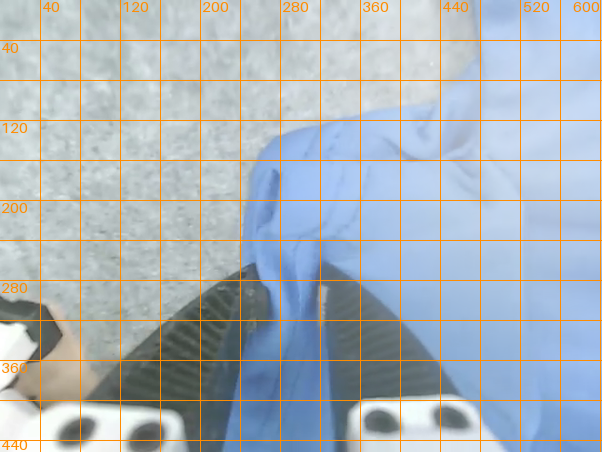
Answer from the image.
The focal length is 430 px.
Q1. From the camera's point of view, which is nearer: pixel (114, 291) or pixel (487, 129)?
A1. Pixel (487, 129)

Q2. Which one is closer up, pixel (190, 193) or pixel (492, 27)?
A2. Pixel (492, 27)

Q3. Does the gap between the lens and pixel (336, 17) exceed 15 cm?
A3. No

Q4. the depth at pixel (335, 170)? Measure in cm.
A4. 10.3 cm

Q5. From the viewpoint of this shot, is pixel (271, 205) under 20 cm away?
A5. Yes

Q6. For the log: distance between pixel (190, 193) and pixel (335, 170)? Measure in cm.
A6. 3.9 cm

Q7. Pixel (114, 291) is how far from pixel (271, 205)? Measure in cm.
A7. 5.9 cm

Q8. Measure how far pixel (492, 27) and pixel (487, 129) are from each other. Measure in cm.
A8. 2.1 cm

